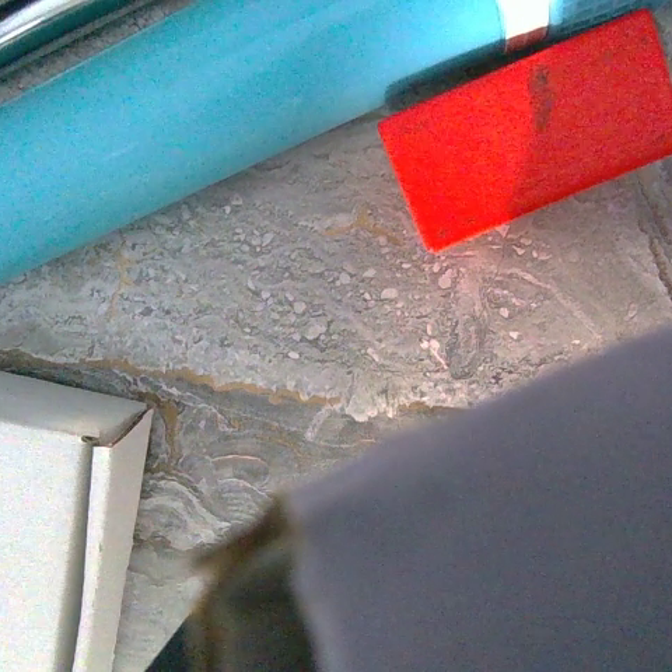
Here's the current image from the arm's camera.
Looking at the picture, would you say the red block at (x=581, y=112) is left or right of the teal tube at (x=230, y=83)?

Right.

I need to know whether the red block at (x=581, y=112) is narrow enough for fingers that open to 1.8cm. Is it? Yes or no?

No.

